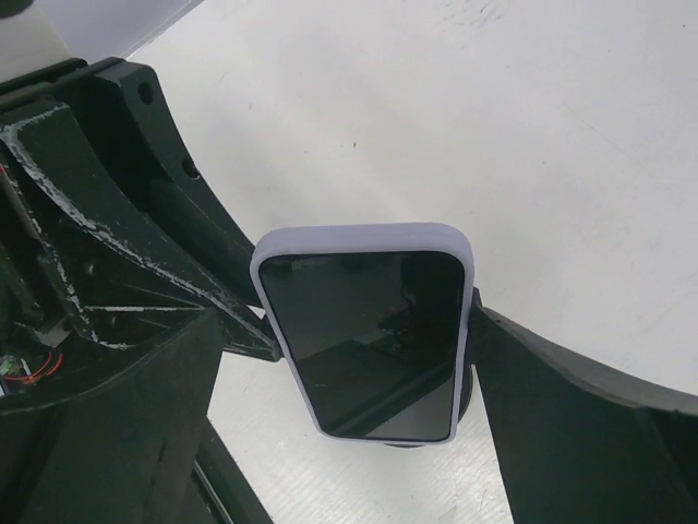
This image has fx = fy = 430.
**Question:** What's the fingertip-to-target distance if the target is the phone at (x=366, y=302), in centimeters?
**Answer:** roughly 0.9 cm

